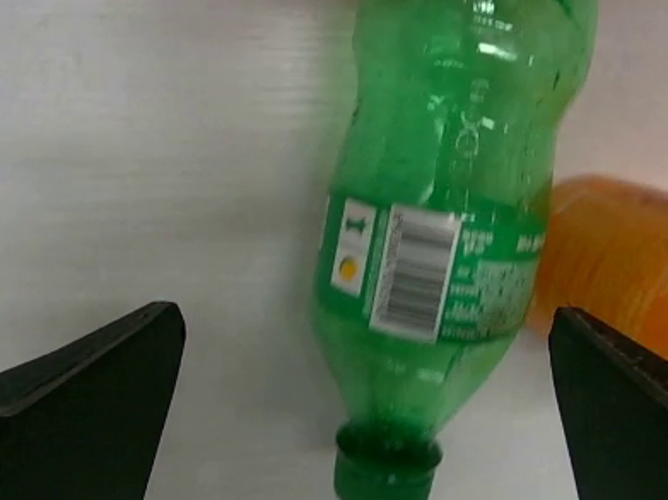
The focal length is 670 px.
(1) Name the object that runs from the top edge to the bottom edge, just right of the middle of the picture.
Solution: a green bottle
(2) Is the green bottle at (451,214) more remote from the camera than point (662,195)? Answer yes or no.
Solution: no
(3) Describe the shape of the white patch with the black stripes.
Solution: rectangular
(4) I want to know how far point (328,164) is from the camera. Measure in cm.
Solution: 20.4
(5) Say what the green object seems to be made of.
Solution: translucent plastic
